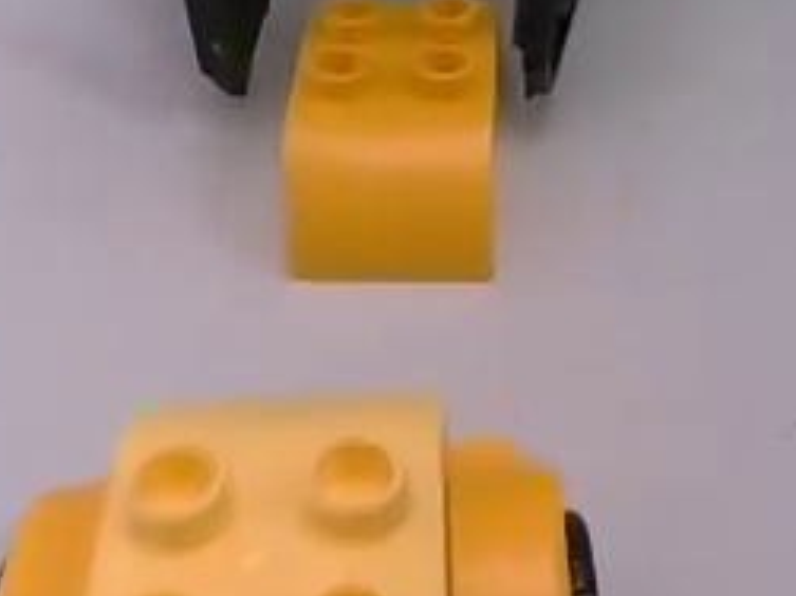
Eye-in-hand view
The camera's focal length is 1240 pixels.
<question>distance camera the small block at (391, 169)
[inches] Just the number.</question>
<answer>7.2</answer>
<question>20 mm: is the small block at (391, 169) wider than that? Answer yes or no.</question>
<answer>yes</answer>
